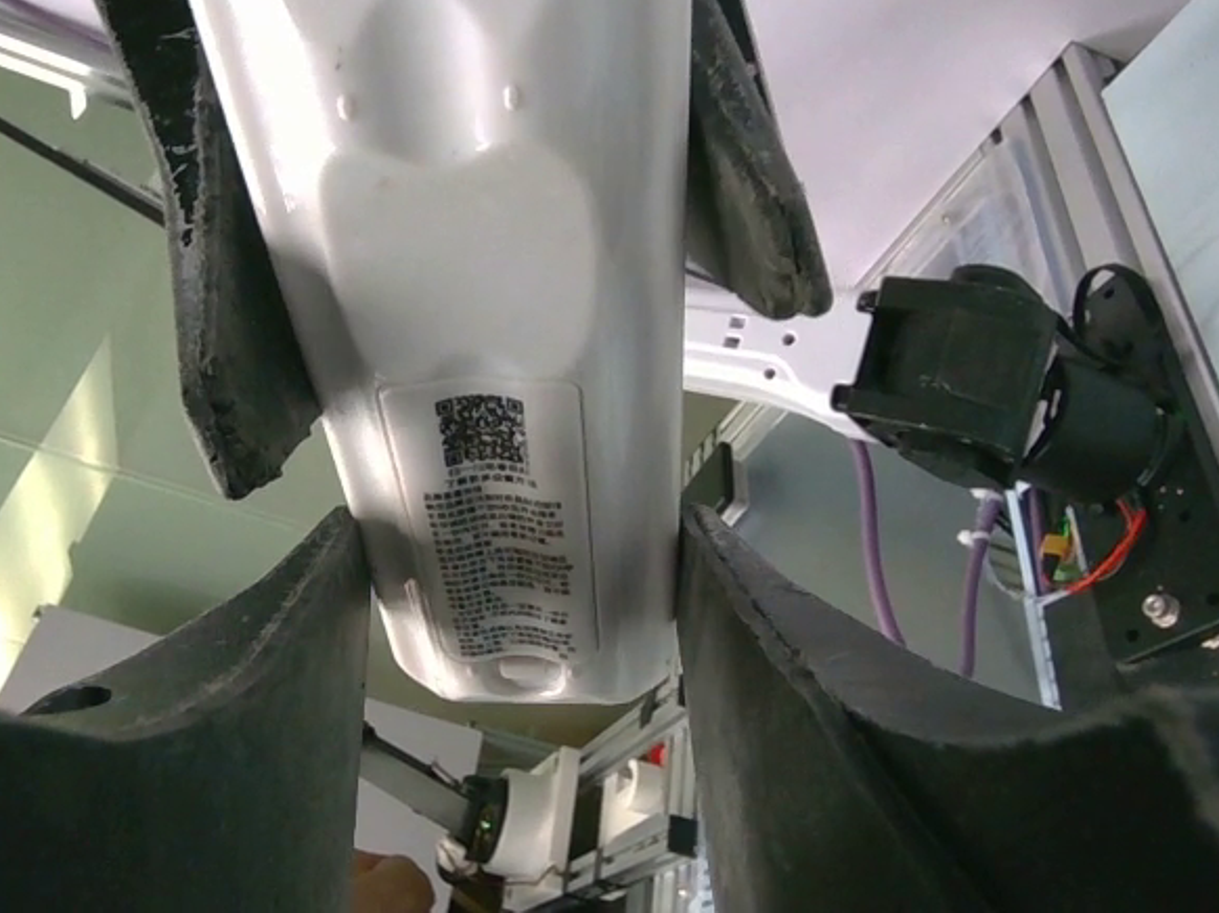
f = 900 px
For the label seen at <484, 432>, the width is 2.5 centimeters.
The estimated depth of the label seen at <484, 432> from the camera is 11.5 centimeters.
